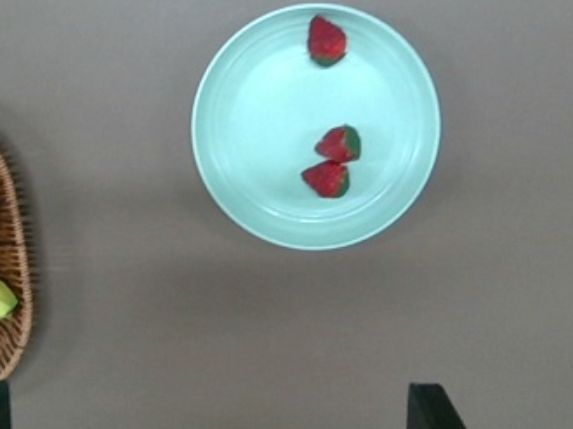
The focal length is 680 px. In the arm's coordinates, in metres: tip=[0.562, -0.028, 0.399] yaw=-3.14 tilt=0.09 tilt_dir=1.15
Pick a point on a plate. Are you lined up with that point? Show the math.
Plate: pixel (266, 120)
Spot straight below the gripper: (259, 135)
Error right in the image ≈ 0.006 m
Error up in the image ≈ 0.013 m
Image right, in the arm's axes = (cos(yaw), sin(yaw)) = (cos(-3.14), sin(-3.14)) = (-1.000, -0.002)
Image up, in the arm's axes = (-sin(yaw), cos(yaw)) = (0.002, -1.000)
Move = error right · image right + error up · image up = 0.006 · (-1.000, -0.002) + 0.013 · (0.002, -1.000) = (-0.006, -0.013) m
Target = tip + move = (0.562, -0.028) + (-0.006, -0.013) = (0.556, -0.041) m
Length of the move = √((-0.006)² + (-0.013)²) = 0.014 m
Lined up (within 0.02 m)? 0.014 < 0.02, so yes
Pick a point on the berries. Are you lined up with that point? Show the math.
Berries: pixel (325, 37)
Spot straight below the gripper: (259, 135)
Error right in the image ≈ 0.053 m
Error up in the image ≈ 0.080 m
Image right, in the arm's axes = (cos(yaw), sin(yaw)) = (cos(-3.14), sin(-3.14)) = (-1.000, -0.002)
Image up, in the arm's axes = (-sin(yaw), cos(yaw)) = (0.002, -1.000)
Move = error right · image right + error up · image up = 0.053 · (-1.000, -0.002) + 0.080 · (0.002, -1.000) = (-0.053, -0.080) m
Target = tip + move = (0.562, -0.028) + (-0.053, -0.080) = (0.509, -0.108) m
Length of the move = √((-0.053)² + (-0.080)²) = 0.096 m
Lined up (within 0.02 m)? 0.096 ≥ 0.02, so no
